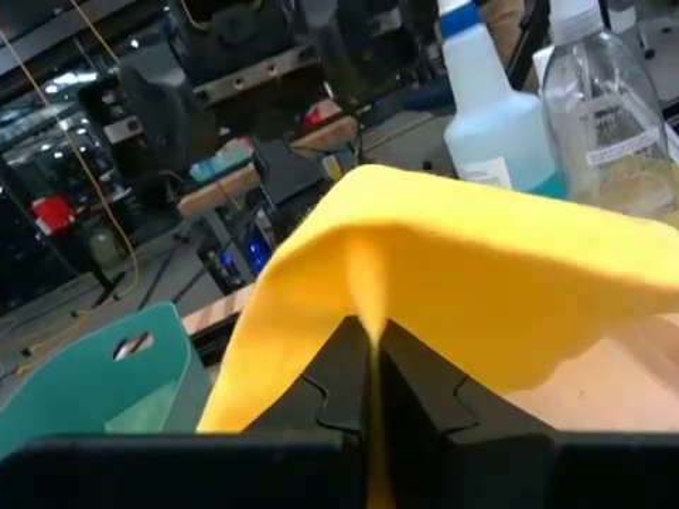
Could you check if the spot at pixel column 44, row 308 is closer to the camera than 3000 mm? no
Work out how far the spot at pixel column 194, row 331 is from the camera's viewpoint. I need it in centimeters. 67.2 cm
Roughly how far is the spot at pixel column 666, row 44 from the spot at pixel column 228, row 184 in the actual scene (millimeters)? 3184 mm
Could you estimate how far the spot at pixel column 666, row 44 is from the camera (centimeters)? 312.2 cm
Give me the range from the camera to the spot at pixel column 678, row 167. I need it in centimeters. 36.9 cm
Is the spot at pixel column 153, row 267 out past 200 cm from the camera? yes
